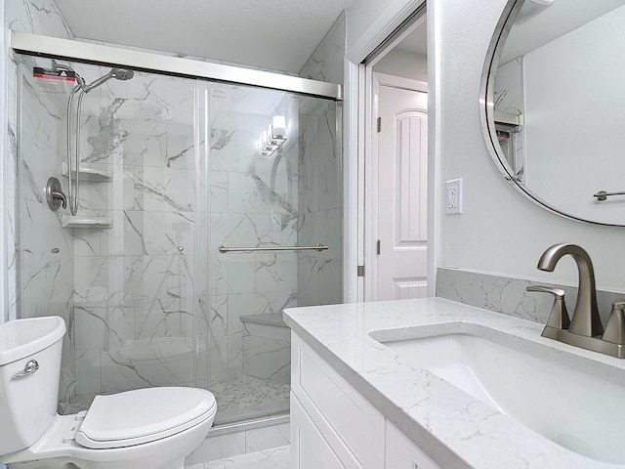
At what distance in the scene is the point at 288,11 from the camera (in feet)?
6.47

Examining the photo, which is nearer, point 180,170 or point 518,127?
point 518,127

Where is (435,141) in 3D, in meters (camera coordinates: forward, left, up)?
(1.20, -0.42, 0.32)

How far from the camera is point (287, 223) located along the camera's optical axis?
2.13 meters

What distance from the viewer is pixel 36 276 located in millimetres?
1604

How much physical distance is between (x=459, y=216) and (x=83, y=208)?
1.75m

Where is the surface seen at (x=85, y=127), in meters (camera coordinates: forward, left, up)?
(1.75, 1.14, 0.54)

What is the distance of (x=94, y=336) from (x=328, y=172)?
61.1 inches

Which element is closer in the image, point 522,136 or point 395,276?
point 522,136

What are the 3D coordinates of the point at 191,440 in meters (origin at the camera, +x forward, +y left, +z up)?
(1.29, 0.44, -0.76)

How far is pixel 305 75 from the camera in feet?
8.70

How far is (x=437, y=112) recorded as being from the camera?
1196 millimetres

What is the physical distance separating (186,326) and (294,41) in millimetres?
1913

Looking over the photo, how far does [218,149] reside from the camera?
1.95 m

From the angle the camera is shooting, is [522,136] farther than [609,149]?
Yes

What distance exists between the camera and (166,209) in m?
1.88

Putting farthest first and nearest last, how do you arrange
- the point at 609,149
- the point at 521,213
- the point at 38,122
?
1. the point at 38,122
2. the point at 521,213
3. the point at 609,149

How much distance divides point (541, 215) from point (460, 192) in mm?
280

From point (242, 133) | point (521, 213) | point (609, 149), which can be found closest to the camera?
point (609, 149)

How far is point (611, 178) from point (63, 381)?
7.18ft

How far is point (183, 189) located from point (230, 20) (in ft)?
3.46

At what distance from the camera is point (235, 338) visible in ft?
6.61

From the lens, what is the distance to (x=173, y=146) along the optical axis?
188cm
